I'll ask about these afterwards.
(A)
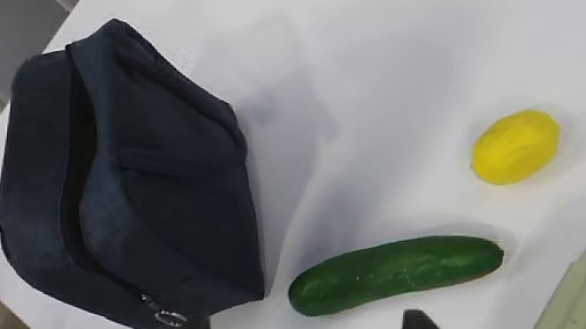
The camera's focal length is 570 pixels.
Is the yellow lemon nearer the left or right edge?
right
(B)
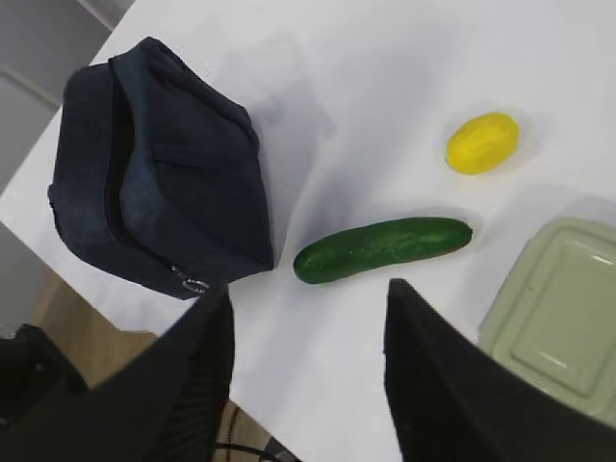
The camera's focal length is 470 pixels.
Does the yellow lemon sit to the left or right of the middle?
right
